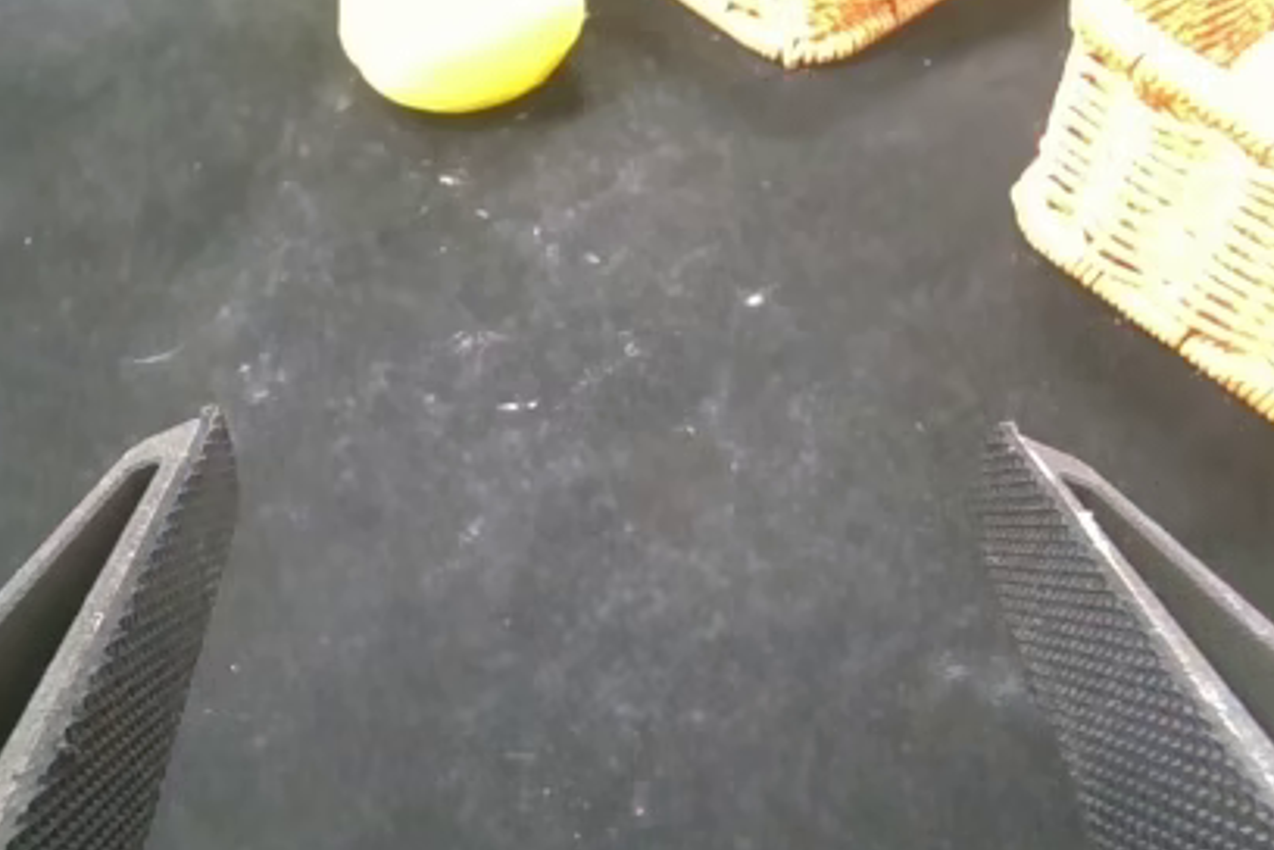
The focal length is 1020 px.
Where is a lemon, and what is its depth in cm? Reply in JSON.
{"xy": [463, 14], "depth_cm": 32.5}
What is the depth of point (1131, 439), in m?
0.25
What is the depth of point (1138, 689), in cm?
9.6
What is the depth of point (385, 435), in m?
0.29
